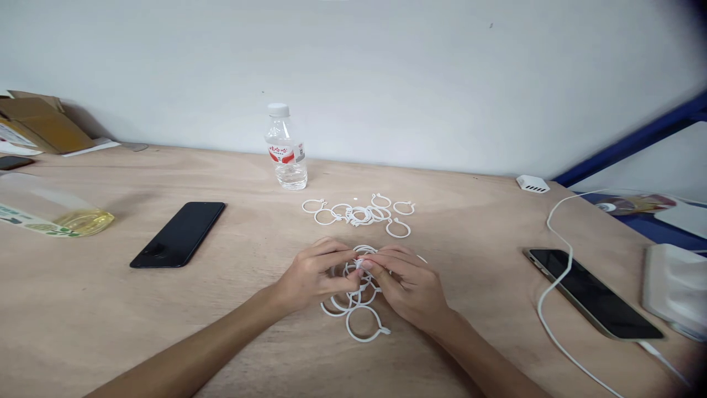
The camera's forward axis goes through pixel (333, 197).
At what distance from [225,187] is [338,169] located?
0.987ft

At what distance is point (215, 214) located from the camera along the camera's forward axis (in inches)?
13.19

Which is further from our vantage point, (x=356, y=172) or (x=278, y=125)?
(x=356, y=172)

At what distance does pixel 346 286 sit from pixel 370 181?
341 mm

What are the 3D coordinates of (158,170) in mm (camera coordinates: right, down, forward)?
(-466, -95, 454)

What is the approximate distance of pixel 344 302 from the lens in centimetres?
23.6

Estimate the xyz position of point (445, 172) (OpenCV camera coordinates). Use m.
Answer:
(0.358, -0.106, 0.552)

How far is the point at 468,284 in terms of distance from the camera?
266 millimetres

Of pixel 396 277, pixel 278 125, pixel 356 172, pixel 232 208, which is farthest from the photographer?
pixel 356 172

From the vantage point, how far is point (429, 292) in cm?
17.9

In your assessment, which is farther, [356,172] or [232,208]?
[356,172]

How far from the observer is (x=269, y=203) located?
38.0 cm

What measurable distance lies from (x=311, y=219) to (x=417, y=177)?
1.168 feet

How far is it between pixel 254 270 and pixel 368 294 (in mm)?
176

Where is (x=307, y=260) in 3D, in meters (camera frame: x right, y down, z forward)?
(-0.031, 0.097, 0.198)

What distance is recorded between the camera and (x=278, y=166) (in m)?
0.378

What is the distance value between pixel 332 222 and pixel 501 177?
590 millimetres

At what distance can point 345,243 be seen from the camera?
1.018 feet

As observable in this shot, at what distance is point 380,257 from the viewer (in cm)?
21.2

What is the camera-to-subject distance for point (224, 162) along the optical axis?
1.657 feet

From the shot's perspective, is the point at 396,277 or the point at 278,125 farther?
the point at 278,125

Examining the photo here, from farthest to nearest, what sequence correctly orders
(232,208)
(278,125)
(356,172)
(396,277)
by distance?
(356,172)
(232,208)
(278,125)
(396,277)

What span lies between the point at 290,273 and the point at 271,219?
6.41 inches
